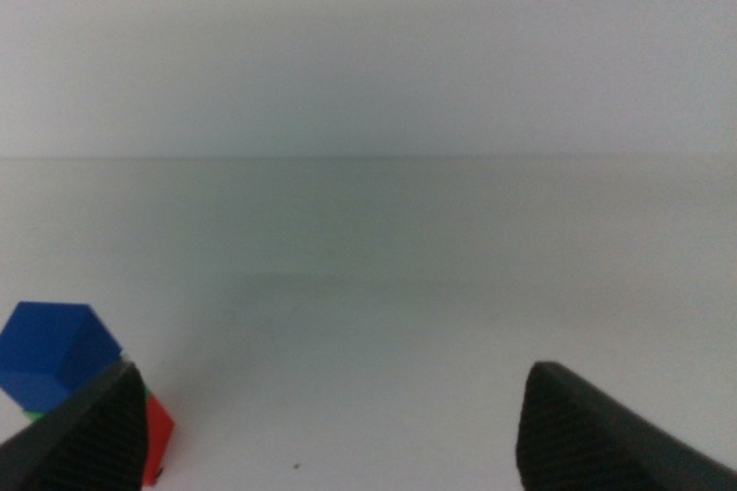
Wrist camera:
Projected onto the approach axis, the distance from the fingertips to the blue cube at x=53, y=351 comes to 21cm.
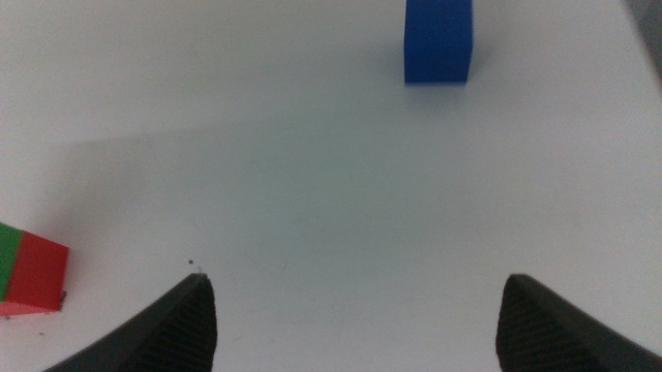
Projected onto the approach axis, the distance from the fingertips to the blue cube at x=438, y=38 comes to 26cm.
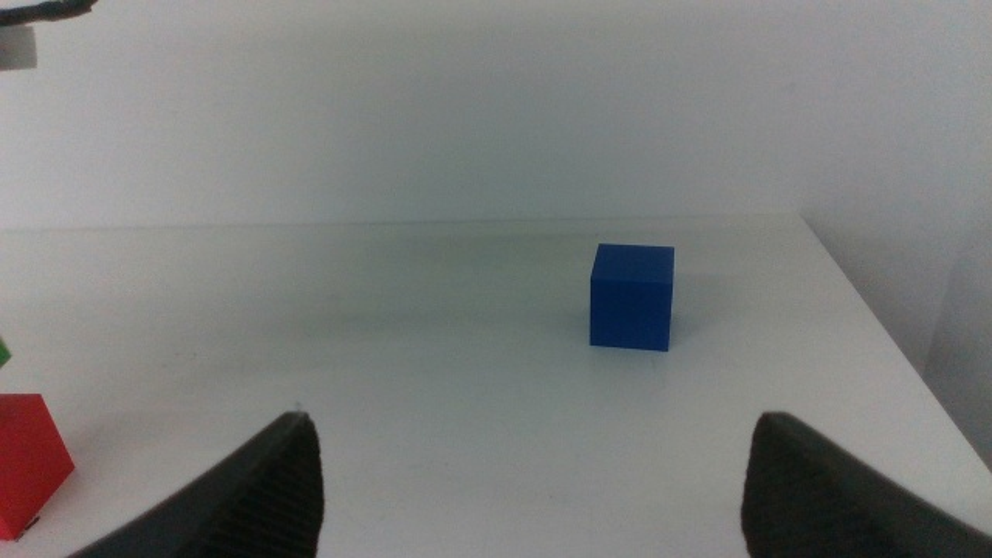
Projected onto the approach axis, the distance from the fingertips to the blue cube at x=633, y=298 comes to 30cm.
